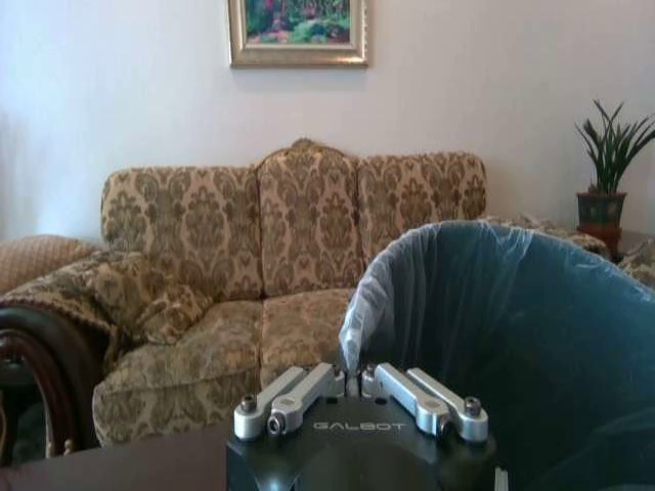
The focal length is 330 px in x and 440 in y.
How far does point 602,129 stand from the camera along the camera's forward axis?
235.0cm

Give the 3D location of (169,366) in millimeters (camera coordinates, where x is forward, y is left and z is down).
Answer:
(1118, 545, 301)

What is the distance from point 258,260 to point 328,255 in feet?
1.184

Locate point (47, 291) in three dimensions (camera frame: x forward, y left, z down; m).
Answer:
(1.107, 0.948, 0.109)

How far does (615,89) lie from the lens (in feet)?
7.646

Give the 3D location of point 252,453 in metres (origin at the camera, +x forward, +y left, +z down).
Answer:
(0.127, 0.030, 0.059)

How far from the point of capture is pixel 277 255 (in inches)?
67.89

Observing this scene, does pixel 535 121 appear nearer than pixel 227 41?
No

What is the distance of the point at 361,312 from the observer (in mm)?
207

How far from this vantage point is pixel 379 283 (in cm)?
22.1

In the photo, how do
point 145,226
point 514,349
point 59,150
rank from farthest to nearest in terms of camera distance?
point 59,150, point 145,226, point 514,349

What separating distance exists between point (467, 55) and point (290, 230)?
56.60 inches

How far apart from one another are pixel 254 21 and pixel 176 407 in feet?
5.157

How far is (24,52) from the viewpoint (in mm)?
1722

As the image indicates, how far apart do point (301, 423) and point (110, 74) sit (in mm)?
2180

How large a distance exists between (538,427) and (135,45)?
218.3 cm

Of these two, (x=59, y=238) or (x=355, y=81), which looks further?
(x=355, y=81)

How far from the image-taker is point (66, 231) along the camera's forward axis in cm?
184.8

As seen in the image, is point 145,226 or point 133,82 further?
point 133,82

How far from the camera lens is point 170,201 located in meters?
1.628

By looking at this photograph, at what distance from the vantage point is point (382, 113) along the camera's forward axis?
207.6cm

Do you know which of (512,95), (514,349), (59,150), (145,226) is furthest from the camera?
(512,95)

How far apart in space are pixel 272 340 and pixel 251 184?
71.0cm
